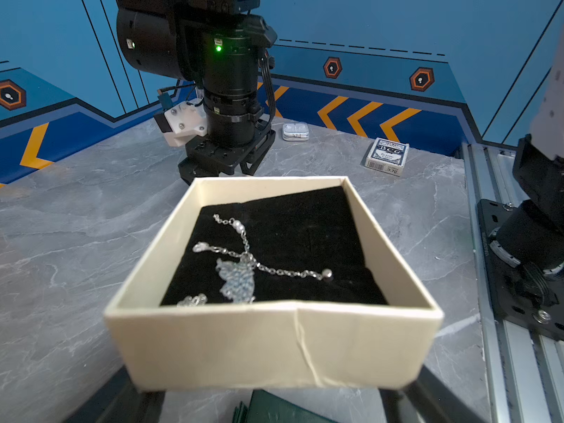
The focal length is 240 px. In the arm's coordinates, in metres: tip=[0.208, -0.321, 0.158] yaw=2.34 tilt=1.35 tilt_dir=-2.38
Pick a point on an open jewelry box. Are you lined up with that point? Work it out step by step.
Open jewelry box: at (273, 341)
Spot straight below the gripper: (270, 415)
Offset right in the image ≈ -0.001 m
Offset up in the image ≈ -0.016 m (as if seen from straight overhead; perspective puts the point's pixel above the landing spot)
Image right, in the arm's axes = (cos(yaw), sin(yaw)) = (cos(2.34), sin(2.34)) = (-0.696, 0.718)
Image up, in the arm's axes = (-sin(yaw), cos(yaw)) = (-0.718, -0.696)
Move = offset right * image right + offset up * image up = -0.001 * (-0.696, 0.718) + (-0.016) * (-0.718, -0.696) = (0.012, 0.010) m
Target = tip + move = (0.208, -0.321) + (0.012, 0.010) = (0.220, -0.311) m
Length of the move = sqrt(0.012^2 + 0.010^2) = 0.016 m
Lined up (within 0.02 m)? 0.016 < 0.02, so yes
